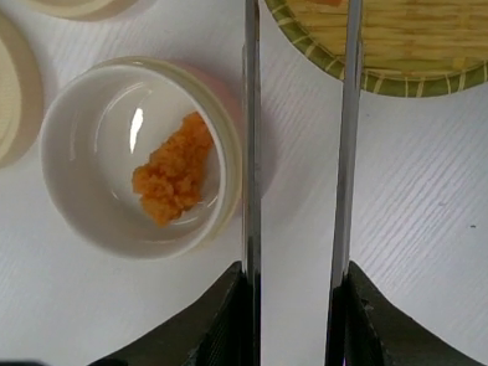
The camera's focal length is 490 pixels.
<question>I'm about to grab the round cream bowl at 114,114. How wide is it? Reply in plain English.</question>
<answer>From the image, the width of the round cream bowl at 114,114 is estimated at 11.0 centimetres.</answer>
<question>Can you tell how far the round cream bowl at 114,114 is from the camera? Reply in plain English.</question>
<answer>The z-distance from the camera to the round cream bowl at 114,114 is 29.8 centimetres.</answer>
